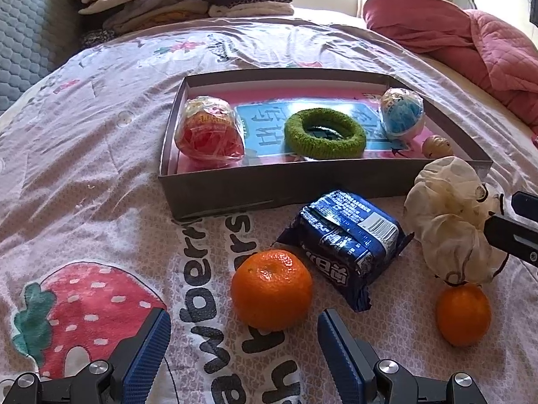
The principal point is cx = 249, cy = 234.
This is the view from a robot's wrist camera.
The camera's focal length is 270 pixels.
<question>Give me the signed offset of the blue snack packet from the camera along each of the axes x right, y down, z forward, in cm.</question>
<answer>(5.2, -0.3, 13.3)</answer>
